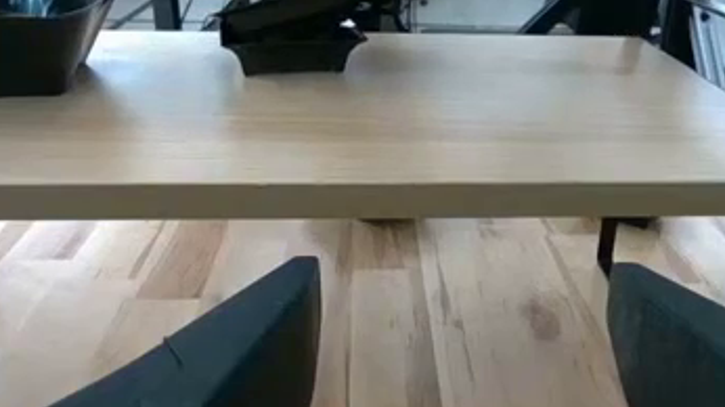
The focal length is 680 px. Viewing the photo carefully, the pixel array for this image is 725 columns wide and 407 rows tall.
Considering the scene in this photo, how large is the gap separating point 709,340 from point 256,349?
52mm

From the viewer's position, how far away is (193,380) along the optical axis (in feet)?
0.22

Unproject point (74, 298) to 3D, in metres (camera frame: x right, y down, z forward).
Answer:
(-0.169, 0.056, 0.417)

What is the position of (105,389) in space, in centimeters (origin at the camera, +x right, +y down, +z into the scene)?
(-2.4, 1.7, 6.7)

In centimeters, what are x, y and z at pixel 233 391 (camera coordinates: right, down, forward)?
(-1.2, 1.8, 6.7)

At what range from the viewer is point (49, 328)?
1.291 feet

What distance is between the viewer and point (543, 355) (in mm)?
369

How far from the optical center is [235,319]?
0.270 feet

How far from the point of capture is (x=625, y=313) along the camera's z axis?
9.8cm

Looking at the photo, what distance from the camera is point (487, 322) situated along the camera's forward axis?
39.7 centimetres

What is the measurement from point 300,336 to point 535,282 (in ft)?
1.18

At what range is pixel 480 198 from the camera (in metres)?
0.22

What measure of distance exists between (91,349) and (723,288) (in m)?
0.37

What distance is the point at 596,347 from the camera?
1.221 ft

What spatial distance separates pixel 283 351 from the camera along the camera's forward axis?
0.08m
